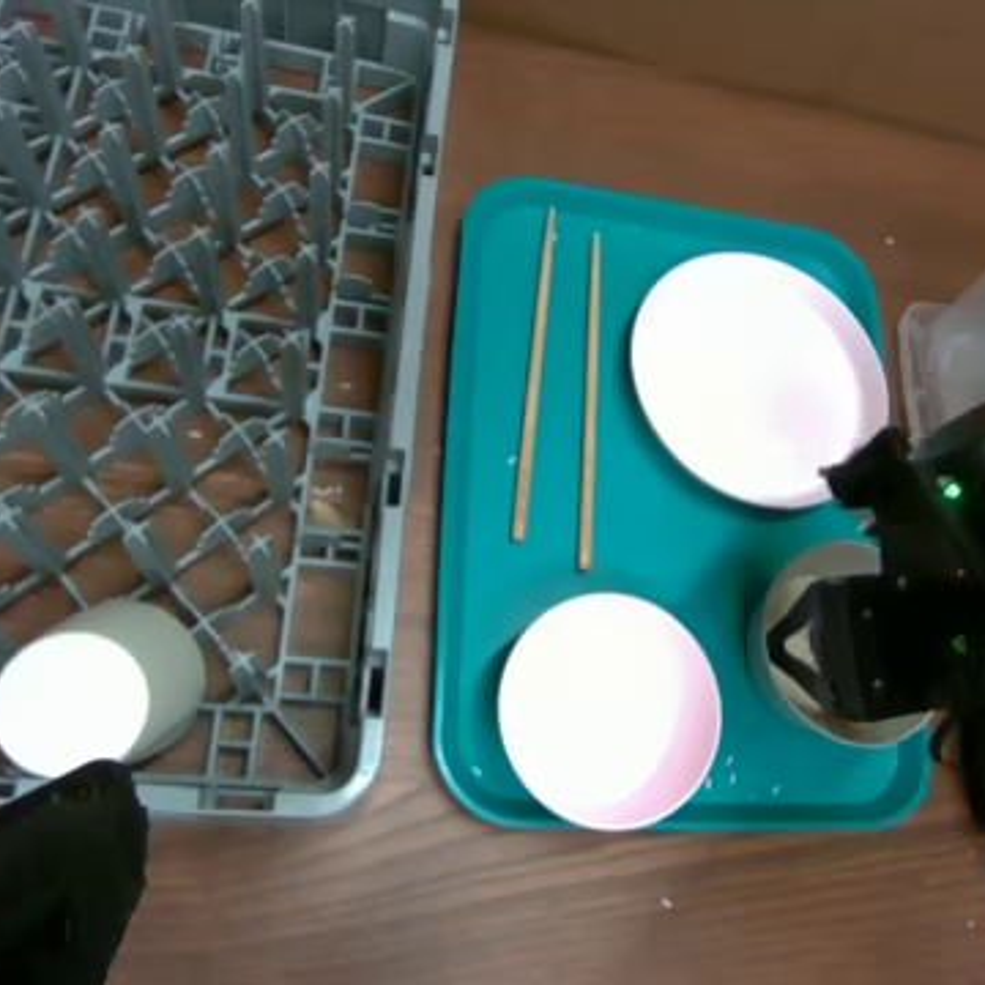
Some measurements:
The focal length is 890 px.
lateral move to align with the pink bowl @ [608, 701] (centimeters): right by 2.0
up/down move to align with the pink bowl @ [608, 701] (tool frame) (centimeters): down by 24.0
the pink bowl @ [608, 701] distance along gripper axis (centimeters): 31.2
